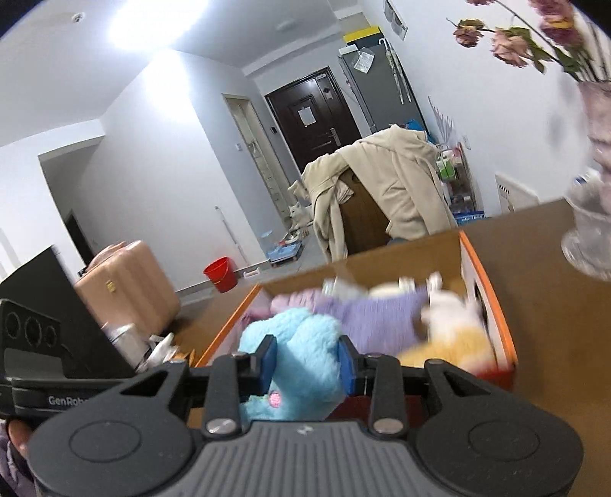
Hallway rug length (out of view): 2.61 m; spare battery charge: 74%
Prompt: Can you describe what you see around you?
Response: I'm looking at a brown table with an open box of soft, plush-looking things in pale blue, lilac, white and yellow, and my black gripper is in front of it. Behind the table, a beige garment hangs over a chair in a white-walled room with a dark door at the far end. There's also a red bucket on the floor and a vase of pink flowers on the right.

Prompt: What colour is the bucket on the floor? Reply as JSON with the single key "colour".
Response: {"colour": "red"}

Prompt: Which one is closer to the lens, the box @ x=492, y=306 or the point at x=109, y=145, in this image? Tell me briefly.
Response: For the box @ x=492, y=306 versus the point at x=109, y=145, closer to the camera is the box @ x=492, y=306.

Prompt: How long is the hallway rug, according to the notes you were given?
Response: The hallway rug is 2.61 m long.

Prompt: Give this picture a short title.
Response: Gripper at a Box of Soft Toys

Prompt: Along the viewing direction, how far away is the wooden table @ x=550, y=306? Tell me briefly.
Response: The z-distance from the camera to the wooden table @ x=550, y=306 is 0.2m.

